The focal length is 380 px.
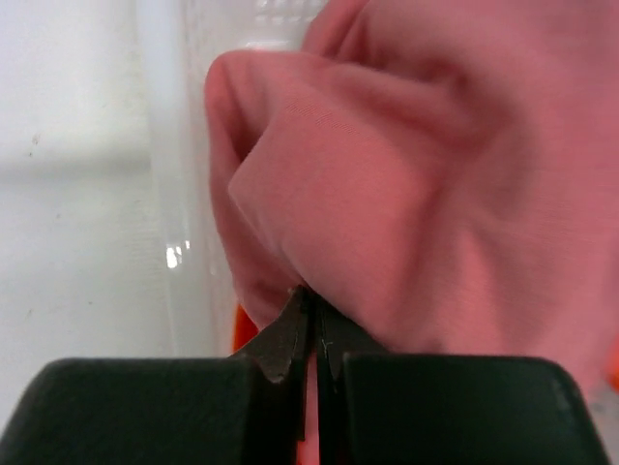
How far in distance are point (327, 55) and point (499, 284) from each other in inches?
5.71

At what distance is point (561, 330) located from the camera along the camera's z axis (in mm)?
112

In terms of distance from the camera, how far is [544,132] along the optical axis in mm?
117

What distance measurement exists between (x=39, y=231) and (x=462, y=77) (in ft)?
0.778

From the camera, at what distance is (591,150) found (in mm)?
116

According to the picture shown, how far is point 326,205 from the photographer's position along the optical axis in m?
0.123

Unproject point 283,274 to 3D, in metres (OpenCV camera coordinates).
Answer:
(-0.011, 0.015, 0.143)

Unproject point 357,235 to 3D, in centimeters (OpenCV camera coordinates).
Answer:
(1.4, 0.0, 12.0)

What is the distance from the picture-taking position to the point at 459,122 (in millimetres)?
135

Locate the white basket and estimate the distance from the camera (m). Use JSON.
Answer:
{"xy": [185, 194], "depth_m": 0.239}

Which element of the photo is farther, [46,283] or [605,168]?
[46,283]

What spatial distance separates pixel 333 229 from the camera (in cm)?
12.0

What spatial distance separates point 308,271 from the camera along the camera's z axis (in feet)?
0.395

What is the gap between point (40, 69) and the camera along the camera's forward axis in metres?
0.218

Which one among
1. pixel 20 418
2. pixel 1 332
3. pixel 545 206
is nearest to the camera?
pixel 20 418

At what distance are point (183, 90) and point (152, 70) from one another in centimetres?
2.1

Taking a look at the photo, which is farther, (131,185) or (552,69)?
(131,185)

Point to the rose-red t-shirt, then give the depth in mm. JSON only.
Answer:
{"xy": [416, 194], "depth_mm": 130}
